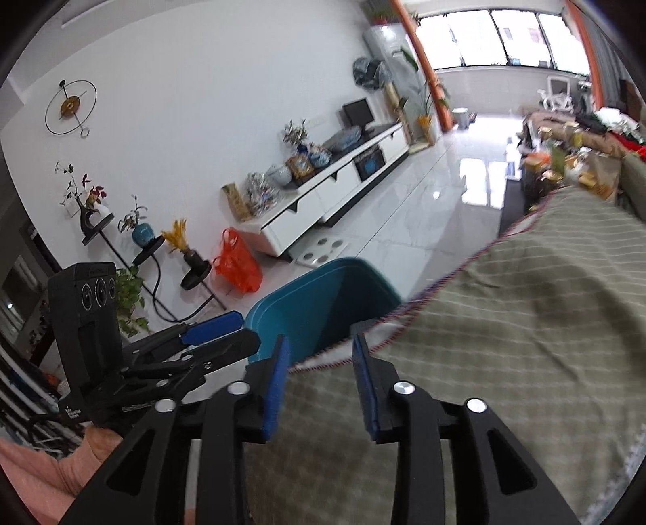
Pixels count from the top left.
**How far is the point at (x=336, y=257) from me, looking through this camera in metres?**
Around 1.5 meters.

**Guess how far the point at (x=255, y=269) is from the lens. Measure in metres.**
About 1.6 meters.

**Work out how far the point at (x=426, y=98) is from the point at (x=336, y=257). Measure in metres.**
Around 2.5 meters, point to point.

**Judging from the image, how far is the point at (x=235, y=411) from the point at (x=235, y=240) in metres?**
Around 1.6 meters.

